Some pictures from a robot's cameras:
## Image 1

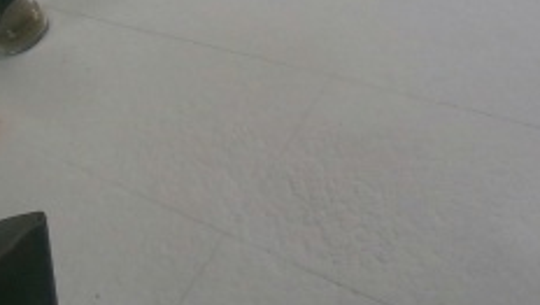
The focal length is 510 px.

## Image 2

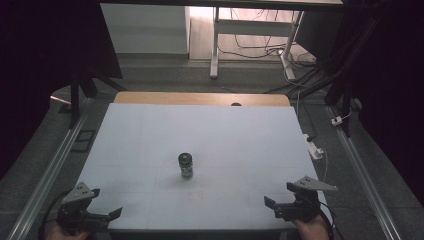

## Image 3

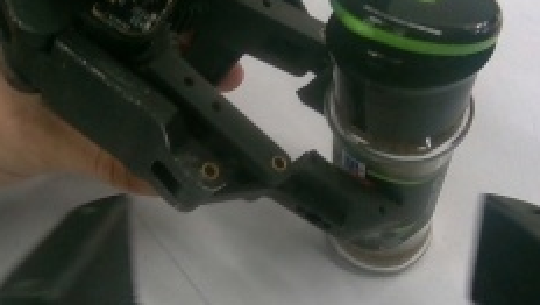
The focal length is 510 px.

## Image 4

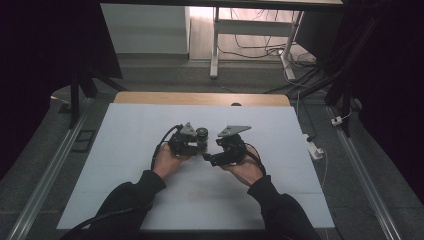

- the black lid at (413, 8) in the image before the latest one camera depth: 12cm
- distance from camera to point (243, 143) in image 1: 23cm
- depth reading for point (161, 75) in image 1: 26cm
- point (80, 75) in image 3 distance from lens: 12cm
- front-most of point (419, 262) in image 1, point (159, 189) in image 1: Point (419, 262) in image 1
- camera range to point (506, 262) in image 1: 17cm
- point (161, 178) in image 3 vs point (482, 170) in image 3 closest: Point (161, 178) in image 3
